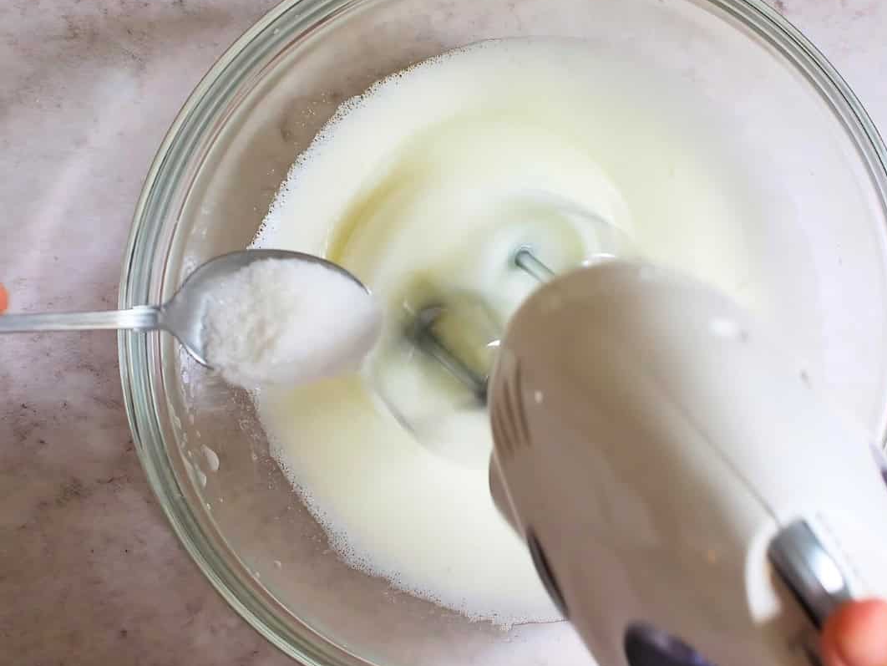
How far would I have to move to get from the large glass bowl located at 413,21 to the glass bowl rim located at 280,38 in a straight line? A rough figure will do. Use a full sentence. Going straight from the large glass bowl located at 413,21 to the glass bowl rim located at 280,38 covers 2 inches.
How far away from the viewer does the white mixer body located at 701,498 sit? A rough figure will do. Use a full sentence. The estimated depth of the white mixer body located at 701,498 from the camera is 14 inches.
depth of the glass bowl rim located at 280,38
A rough figure will do. Use a full sentence. The camera is separated from the glass bowl rim located at 280,38 by 20 inches.
Can you tell how far the large glass bowl located at 413,21 is from the camera? A rough figure will do. Use a full sentence. The image puts the large glass bowl located at 413,21 at a depth of 21 inches.
The spot at 160,226 and the white mixer body located at 701,498: distance? A rough figure will do. Use a full sentence. The white mixer body located at 701,498 lies at a distance from the spot at 160,226 of about 9 inches.
Camera-to-spot at 432,308 range? A rough figure will do. Use a full sentence. The range from the camera to the spot at 432,308 is 21 inches.
Depth to the spot at 160,226, please. A rough figure will do. Use a full sentence. The image puts the spot at 160,226 at a depth of 20 inches.
From the camera's point of view, is the spot at 524,241 more than 40 inches away? Reply YES or NO. NO
